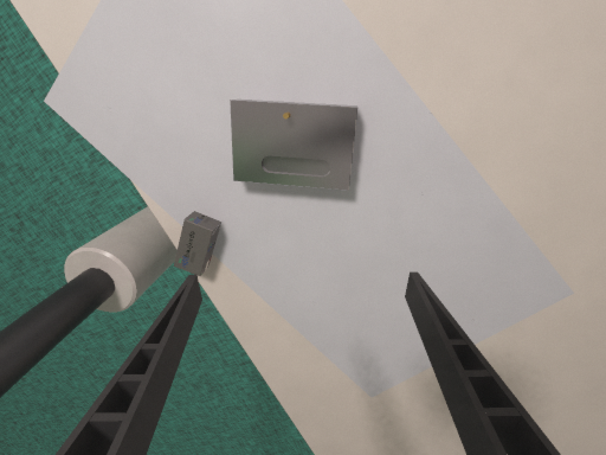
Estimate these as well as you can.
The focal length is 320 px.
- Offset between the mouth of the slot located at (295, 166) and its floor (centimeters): 0.6 cm
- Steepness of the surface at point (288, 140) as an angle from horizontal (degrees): 0 deg
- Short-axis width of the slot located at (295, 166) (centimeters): 1.6 cm
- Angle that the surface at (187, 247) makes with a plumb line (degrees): 90 deg
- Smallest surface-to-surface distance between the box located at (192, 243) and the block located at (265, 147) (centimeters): 5.8 cm
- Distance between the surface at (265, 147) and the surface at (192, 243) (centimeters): 12.9 cm
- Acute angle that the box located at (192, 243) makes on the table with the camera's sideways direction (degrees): 69 deg
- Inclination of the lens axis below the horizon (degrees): 65 deg
